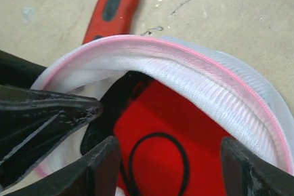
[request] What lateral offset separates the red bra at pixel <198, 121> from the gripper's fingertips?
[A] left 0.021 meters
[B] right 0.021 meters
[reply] B
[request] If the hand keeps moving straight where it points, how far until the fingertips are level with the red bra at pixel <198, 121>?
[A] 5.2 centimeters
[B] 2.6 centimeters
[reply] A
